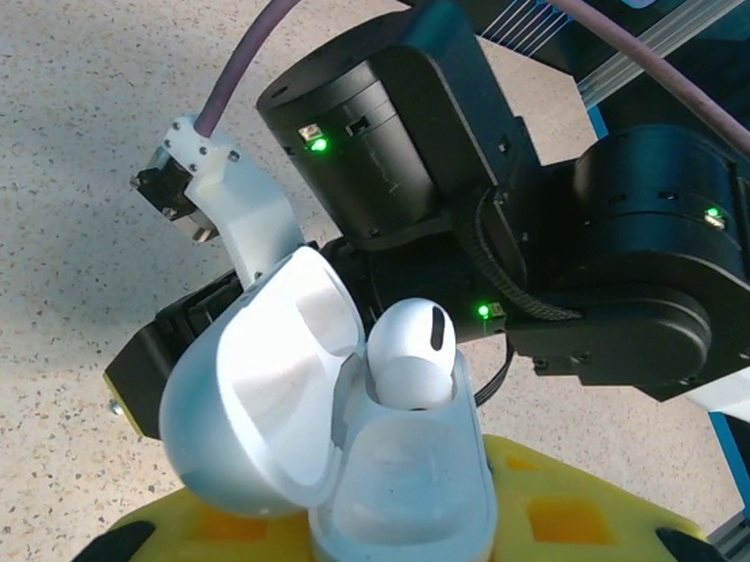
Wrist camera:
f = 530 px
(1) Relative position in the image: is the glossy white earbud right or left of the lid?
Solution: right
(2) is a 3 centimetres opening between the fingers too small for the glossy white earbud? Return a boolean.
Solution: false
